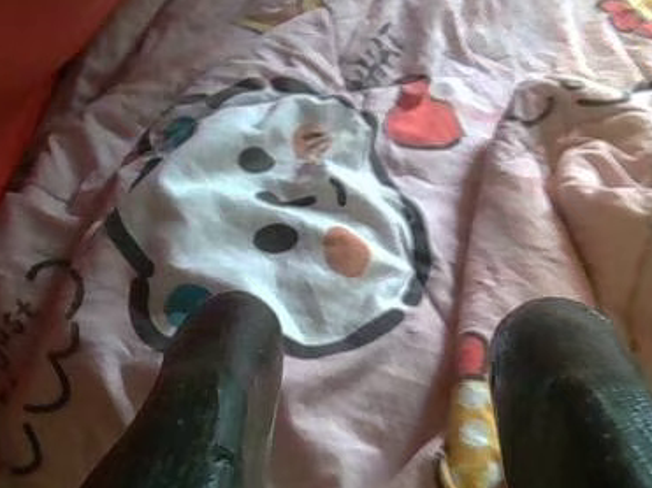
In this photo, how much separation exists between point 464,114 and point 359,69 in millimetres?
78

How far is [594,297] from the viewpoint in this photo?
1.216ft

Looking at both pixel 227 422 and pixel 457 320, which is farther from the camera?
pixel 457 320

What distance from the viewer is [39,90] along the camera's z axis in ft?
1.505

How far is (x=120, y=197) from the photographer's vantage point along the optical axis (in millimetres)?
390

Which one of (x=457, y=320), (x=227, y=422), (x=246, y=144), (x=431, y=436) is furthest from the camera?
(x=246, y=144)

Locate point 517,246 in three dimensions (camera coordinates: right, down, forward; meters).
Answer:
(0.105, 0.002, 0.392)

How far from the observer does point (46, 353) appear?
35.7cm

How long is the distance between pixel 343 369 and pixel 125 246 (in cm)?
13.0

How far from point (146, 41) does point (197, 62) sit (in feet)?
0.240

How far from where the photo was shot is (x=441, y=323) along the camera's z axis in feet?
1.220

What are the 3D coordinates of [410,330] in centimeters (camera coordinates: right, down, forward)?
(4.3, 4.5, 36.5)

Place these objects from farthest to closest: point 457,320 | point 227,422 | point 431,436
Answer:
point 457,320
point 431,436
point 227,422

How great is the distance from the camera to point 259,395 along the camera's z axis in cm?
8.1

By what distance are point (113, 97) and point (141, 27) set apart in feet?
0.312

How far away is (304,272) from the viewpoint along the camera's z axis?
0.374 metres

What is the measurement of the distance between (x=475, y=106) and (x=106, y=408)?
315 mm

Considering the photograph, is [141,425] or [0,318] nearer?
[141,425]

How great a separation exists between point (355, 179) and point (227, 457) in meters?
0.360

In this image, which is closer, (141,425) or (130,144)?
(141,425)

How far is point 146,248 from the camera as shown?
37.0 cm

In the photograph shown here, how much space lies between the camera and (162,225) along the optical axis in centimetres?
37.3

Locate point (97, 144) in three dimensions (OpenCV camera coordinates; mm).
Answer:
(-140, -60, 445)
